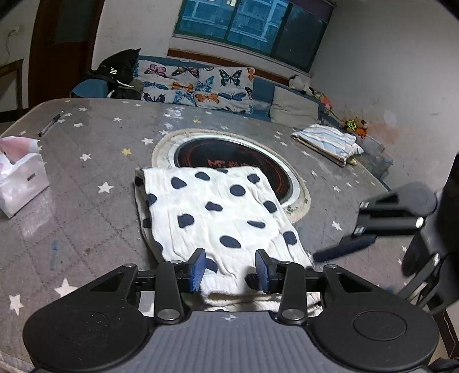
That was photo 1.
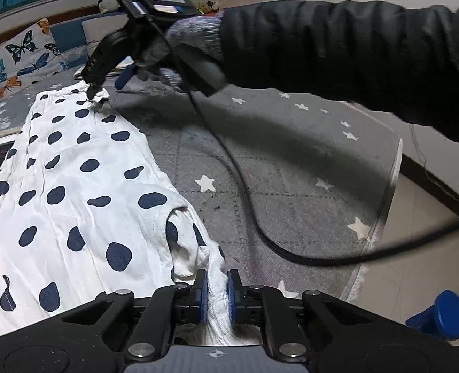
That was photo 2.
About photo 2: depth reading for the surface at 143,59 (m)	0.26
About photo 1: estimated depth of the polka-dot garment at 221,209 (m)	0.24
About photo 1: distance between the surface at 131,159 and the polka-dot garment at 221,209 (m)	0.20
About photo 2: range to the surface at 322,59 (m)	0.21
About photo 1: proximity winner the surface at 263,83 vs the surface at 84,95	surface at 84,95
